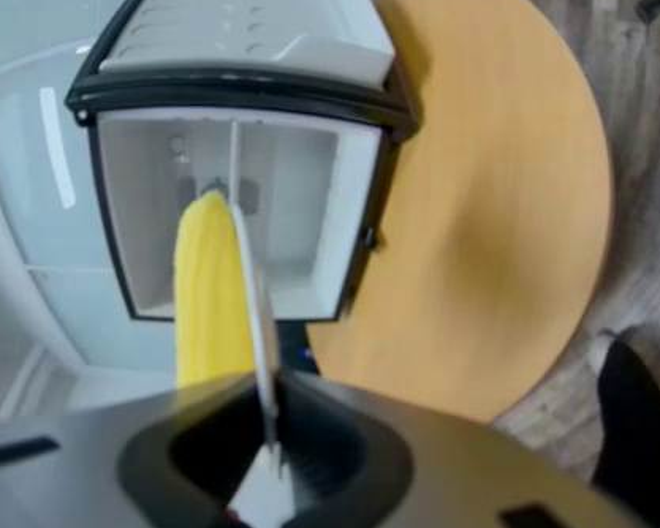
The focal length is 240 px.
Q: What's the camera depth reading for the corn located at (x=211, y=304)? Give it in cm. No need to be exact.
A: 11 cm
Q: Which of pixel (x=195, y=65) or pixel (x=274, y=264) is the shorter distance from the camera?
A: pixel (x=195, y=65)
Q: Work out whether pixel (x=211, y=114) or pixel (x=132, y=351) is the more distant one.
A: pixel (x=132, y=351)
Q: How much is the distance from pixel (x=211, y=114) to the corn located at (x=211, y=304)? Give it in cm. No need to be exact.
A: 28 cm
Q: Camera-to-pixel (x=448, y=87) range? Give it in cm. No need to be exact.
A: 26 cm
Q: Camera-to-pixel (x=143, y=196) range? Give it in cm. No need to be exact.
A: 35 cm
